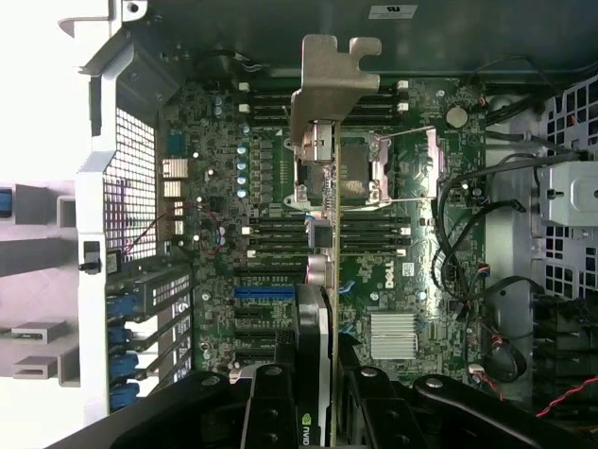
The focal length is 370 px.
(1) Would the spot at pixel (448, 32) be more than 60 centimetres from the camera in this shot?
(A) Yes (B) No
Solution: (B)
(2) what depth is the spot at pixel (259, 343) at
(A) 64.3 centimetres (B) 36.4 centimetres (C) 20.6 centimetres (D) 113.5 centimetres
Solution: (B)
(3) If I'm looking through this camera, how far away is the spot at pixel (23, 123)?
(A) 83.8 centimetres (B) 18.1 centimetres (C) 38.9 centimetres
Solution: (C)
